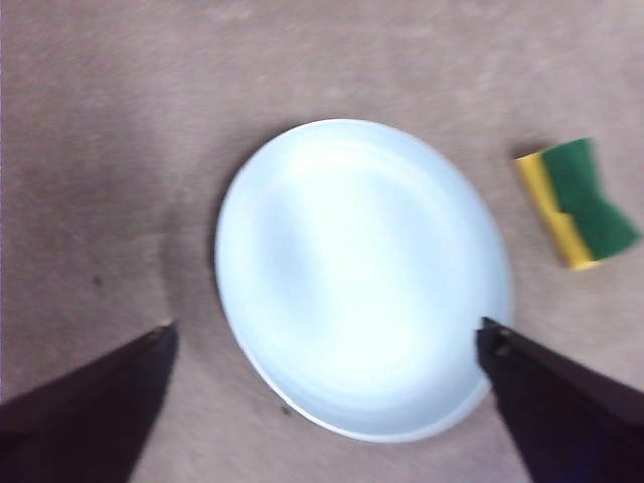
nearer of the cloth at (x=580, y=202) and the plate at (x=361, y=278) ... the plate
closer to camera (the spot at (x=27, y=111) vs the spot at (x=584, y=216)) ... the spot at (x=27, y=111)
the spot at (x=283, y=386) vs the spot at (x=568, y=323) farther ... the spot at (x=568, y=323)
Distance (the plate at (x=361, y=278), the cloth at (x=580, y=202)) ... 19.6 cm
distance from camera to the spot at (x=613, y=451) ... 8.2 cm
distance camera to the spot at (x=331, y=230) ... 30.6 cm
camera-to-spot at (x=209, y=228) distance ... 27.9 cm
real distance the spot at (x=27, y=111) to the spot at (x=209, y=228) ... 12.0 cm
